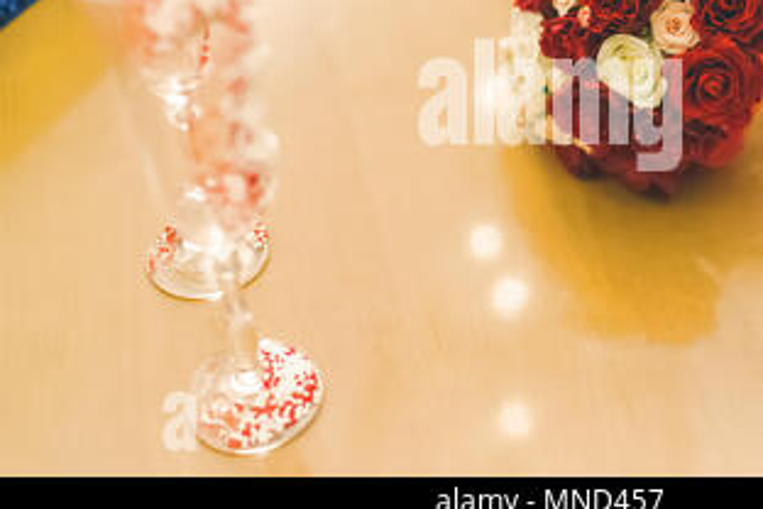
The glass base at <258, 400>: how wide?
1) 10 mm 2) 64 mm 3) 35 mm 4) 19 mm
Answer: 2
